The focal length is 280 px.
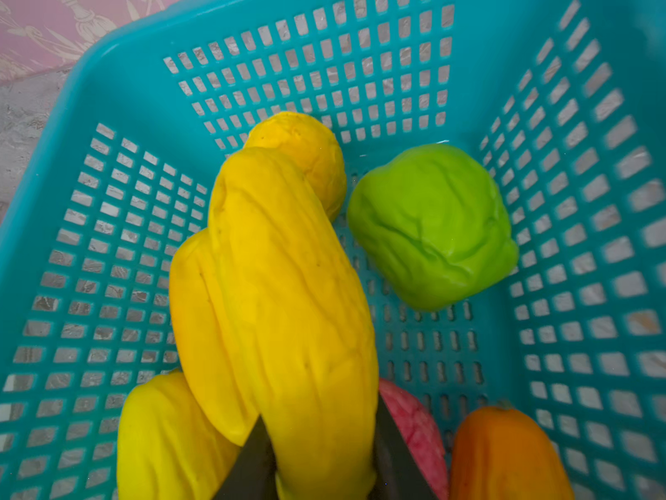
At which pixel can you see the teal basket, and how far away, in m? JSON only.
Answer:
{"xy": [313, 55], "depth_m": 0.158}

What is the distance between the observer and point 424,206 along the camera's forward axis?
0.12 m

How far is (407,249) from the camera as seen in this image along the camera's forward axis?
122 mm

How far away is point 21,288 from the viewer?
12.1cm

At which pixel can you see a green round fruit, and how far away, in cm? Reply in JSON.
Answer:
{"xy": [433, 226], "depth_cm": 11.6}

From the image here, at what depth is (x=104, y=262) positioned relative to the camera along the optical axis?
15.1cm

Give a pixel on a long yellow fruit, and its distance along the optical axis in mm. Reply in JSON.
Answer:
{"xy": [290, 303], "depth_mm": 73}

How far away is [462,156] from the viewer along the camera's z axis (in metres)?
0.13

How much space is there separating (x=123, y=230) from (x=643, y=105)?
23.1cm

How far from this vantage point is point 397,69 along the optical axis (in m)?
0.16

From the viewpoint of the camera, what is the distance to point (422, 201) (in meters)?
0.12

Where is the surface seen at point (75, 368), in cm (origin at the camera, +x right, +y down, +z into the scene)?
(-12.6, 5.4, 13.5)

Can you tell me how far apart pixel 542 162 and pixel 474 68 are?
0.223 ft

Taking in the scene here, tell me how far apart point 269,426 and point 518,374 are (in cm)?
13.0

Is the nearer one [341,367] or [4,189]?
[341,367]

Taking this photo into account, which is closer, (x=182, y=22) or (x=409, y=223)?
(x=409, y=223)

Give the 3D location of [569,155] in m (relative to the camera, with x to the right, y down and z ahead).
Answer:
(0.091, -0.034, 0.110)

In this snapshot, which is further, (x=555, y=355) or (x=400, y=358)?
(x=400, y=358)

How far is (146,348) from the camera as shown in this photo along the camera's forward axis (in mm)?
165

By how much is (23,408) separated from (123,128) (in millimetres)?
144
